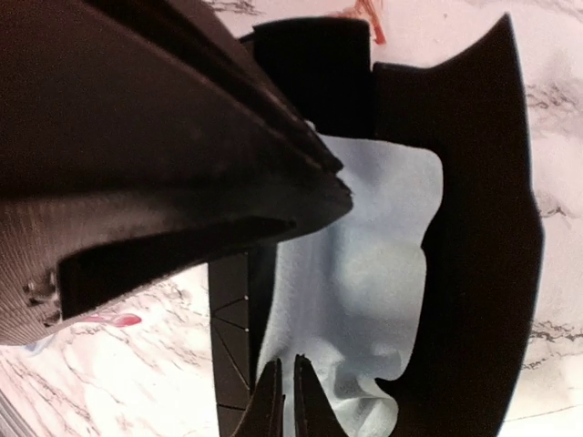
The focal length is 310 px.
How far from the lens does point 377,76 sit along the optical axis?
0.103 metres

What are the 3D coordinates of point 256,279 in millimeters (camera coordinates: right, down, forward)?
(-8, 18, 90)

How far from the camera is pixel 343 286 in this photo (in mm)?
100

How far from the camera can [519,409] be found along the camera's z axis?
0.310 ft

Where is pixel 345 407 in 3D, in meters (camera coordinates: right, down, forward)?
(0.022, 0.067, 0.095)

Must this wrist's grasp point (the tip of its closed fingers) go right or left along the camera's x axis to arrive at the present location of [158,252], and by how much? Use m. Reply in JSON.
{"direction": "left", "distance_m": 0.026}

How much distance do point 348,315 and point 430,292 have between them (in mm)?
28

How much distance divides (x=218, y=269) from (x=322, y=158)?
0.047 meters

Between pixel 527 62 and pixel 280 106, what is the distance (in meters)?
0.113

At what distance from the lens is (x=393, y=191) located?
0.094 meters

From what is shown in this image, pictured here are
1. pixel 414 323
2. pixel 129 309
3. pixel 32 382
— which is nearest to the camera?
pixel 414 323

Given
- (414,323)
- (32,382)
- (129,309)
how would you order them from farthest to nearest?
(32,382) > (129,309) > (414,323)

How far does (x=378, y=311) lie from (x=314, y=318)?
21 mm

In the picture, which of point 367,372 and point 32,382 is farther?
point 32,382

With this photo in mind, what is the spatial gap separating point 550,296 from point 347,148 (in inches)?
4.02

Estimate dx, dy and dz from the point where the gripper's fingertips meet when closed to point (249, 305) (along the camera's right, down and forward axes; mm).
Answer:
(-11, -26, -6)

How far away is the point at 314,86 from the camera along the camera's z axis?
0.314 ft

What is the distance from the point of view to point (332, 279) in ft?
0.333

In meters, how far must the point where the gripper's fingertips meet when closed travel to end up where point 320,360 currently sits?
0.012

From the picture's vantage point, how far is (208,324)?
0.128m

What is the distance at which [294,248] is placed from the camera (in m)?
0.097

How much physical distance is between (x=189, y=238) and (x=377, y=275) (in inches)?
2.41

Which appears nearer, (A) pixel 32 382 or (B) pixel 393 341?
(B) pixel 393 341

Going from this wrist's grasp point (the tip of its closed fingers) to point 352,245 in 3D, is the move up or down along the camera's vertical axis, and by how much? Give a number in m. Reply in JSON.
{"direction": "up", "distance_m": 0.042}

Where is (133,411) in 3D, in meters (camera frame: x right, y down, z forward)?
(-0.088, 0.115, 0.145)

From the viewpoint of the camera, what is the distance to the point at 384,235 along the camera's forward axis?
9.4 centimetres

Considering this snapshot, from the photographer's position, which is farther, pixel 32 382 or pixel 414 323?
pixel 32 382
